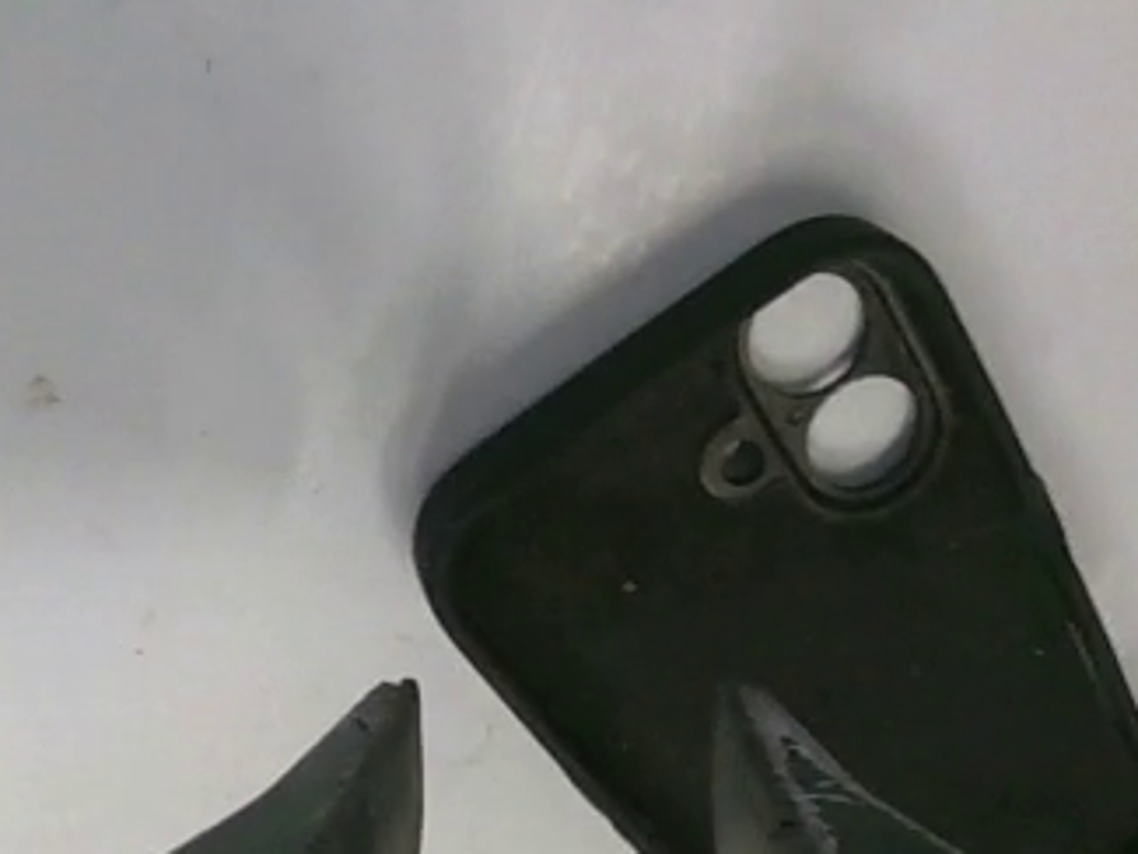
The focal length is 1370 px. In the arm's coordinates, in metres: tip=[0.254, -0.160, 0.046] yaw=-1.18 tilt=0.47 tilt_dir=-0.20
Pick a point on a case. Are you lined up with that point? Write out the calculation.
Case: at (817, 568)
Where the gripper would land: (491, 579)
Error right in the image ≈ 0.045 m
Error up in the image ≈ -0.007 m
Image right, in the arm's axes = (cos(yaw), sin(yaw)) = (cos(-1.18), sin(-1.18)) = (0.381, -0.925)
Image up, in the arm's axes = (-sin(yaw), cos(yaw)) = (0.925, 0.381)
Move = error right × image right + error up × image up = 0.045 × (0.381, -0.925) + (-0.007) × (0.925, 0.381) = (0.011, -0.044) m
New position = tip + move = (0.254, -0.160) + (0.011, -0.044) = (0.265, -0.204) m
Distance to move = √(0.011² + (-0.044)²) = 0.045 m
Lined up (within 0.02 m)? 0.045 ≥ 0.02, so no
